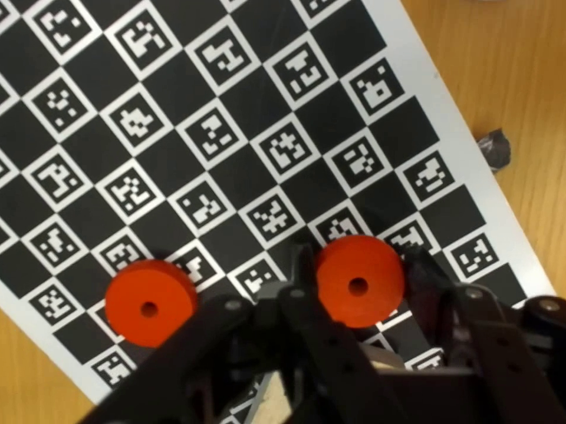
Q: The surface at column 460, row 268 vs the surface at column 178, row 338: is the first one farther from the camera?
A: yes
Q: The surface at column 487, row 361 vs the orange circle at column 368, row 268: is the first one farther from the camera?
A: no
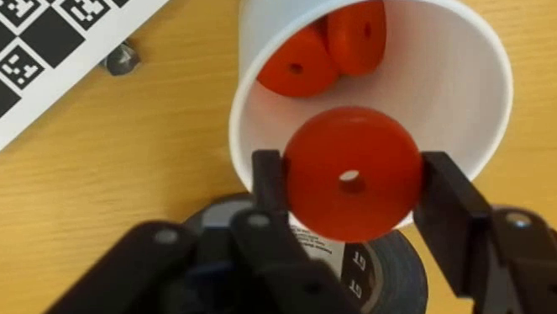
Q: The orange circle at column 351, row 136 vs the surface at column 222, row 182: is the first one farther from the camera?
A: no
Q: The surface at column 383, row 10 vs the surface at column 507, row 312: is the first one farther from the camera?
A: yes
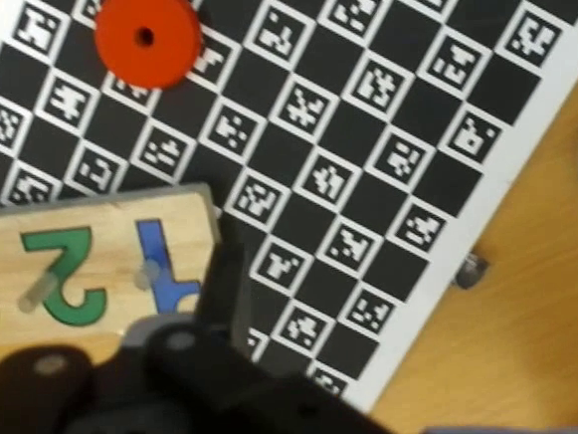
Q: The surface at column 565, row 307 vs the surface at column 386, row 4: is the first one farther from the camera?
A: yes
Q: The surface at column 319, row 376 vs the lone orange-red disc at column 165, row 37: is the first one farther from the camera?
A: yes
